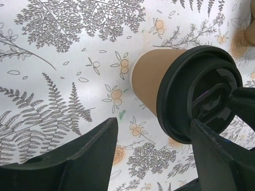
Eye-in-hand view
The straight-line distance between the gripper tips and the cup at (149,81) is five centimetres.
